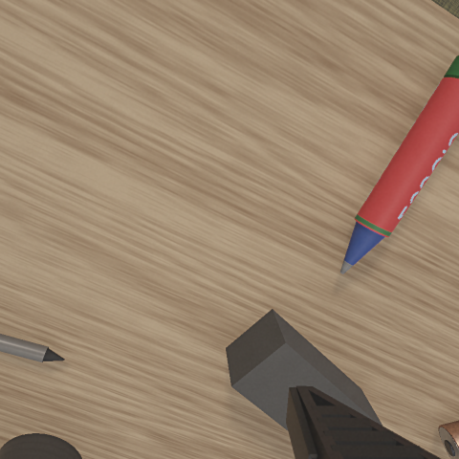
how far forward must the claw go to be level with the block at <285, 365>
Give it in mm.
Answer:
Roughly 50 mm.
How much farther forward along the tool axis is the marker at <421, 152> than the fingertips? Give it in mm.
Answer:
Roughly 61 mm.
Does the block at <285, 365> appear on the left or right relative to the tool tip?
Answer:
Right.
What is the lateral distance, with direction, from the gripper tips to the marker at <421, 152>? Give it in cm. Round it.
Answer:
Right: 9 cm.
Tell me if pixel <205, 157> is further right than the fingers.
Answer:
Yes.
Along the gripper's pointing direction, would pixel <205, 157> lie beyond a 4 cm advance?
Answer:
Yes.
